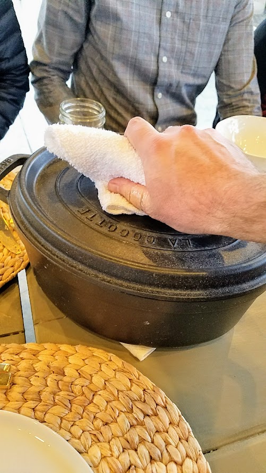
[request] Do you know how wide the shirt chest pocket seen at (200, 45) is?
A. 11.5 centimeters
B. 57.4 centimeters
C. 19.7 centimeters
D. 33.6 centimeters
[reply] A.
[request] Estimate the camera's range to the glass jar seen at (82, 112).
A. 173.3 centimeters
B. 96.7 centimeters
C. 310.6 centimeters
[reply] B.
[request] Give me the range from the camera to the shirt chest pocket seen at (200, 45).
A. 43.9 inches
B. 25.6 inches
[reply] A.
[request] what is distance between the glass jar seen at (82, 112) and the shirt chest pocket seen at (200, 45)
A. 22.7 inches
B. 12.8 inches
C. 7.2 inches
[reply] B.
